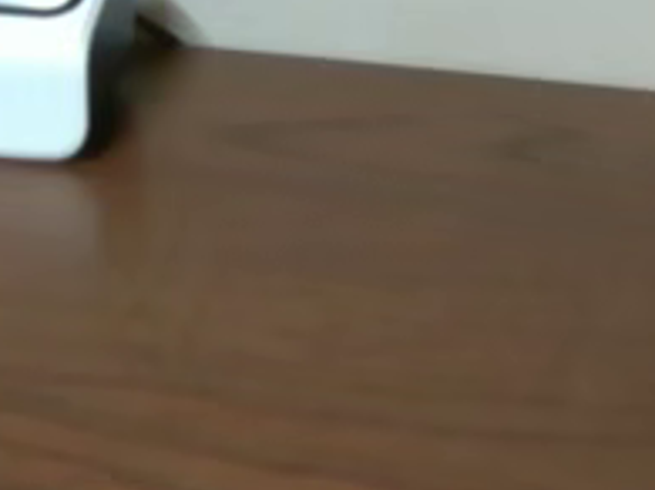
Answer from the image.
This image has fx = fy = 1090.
(1) Between the point at (287, 102) and the point at (68, 219), what's closest to the camera?
Solution: the point at (68, 219)
(2) Between the point at (119, 270) and the point at (236, 132), what's closest to the camera?
Solution: the point at (119, 270)
(3) Between the point at (408, 152) and the point at (21, 488), what's closest to the camera?
Solution: the point at (21, 488)
(4) How far away does the point at (270, 135) sit from the point where this was shot?
Solution: 532mm
(5) How far does the point at (68, 219) sit from the point at (21, 488)?
Solution: 155mm
